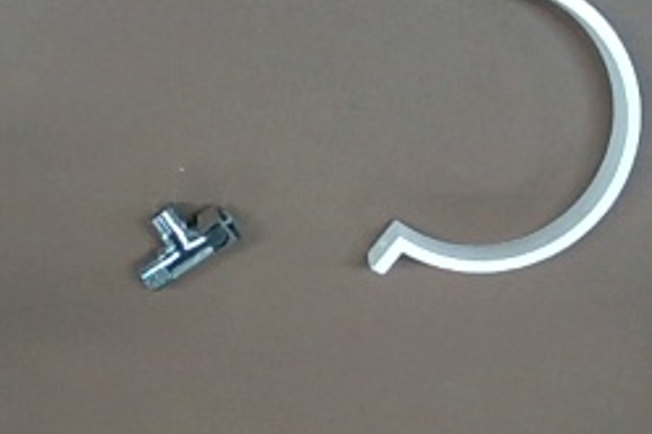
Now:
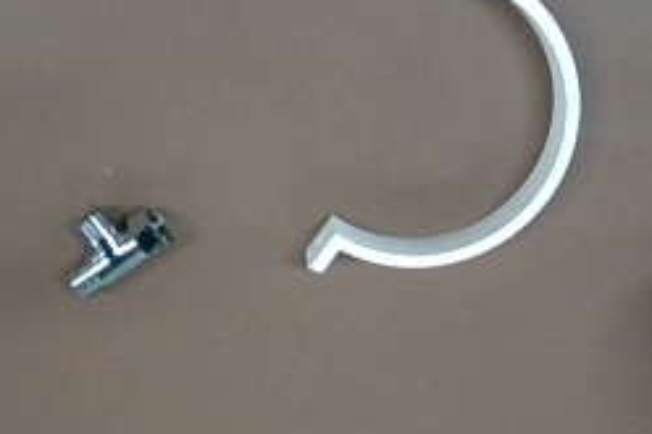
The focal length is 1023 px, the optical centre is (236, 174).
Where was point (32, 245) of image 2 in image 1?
[104, 239]
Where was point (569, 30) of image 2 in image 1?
[631, 48]
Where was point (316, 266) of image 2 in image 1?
[379, 268]
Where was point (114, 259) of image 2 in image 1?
[183, 253]
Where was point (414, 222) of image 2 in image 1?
[475, 228]
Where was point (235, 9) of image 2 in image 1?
[310, 17]
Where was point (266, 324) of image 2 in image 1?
[327, 324]
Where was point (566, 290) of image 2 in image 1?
[621, 301]
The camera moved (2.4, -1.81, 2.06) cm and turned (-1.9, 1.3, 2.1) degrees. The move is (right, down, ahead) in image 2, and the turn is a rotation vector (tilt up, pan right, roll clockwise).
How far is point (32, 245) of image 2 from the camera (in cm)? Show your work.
Same point in image 1: (104, 239)
Lens distortion: small
With the camera's turn undone = (104, 239) rotated by (1.9, -1.3, -2.1) degrees = (82, 210)
Disparity in x = 82 - 32 = 50 px
Pixels from centre = 82 - 236 = -154 px
Depth = (focal length * move right - pixels from centre * move ahead) / disparity = (1023 * 2.4 - (-154) * 2.06) / 50 = (2455.2 - (-317.24)) / 50 = 2772.44 / 50 = 55.4 cm
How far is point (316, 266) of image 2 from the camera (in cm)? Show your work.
Same point in image 1: (379, 268)
Lens distortion: small
With the camera's turn undone = (379, 268) rotated by (1.9, -1.3, -2.1) degrees = (358, 229)
Disparity in x = 358 - 316 = 42 px
Pixels from centre = 358 - 236 = 122 px
Depth = (focal length * move right - pixels from centre * move ahead) / disparity = (1023 * 2.4 - 122 * 2.06) / 42 = (2455.2 - 251.32) / 42 = 2203.88 / 42 = 52.5 cm
